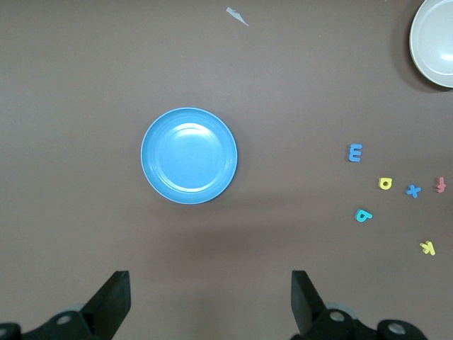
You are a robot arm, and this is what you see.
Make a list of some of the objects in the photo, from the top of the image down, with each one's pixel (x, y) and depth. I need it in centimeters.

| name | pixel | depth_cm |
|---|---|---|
| white plate | [431, 34] | 53.7 |
| blue plate | [189, 155] | 57.7 |
| blue letter X | [413, 190] | 58.1 |

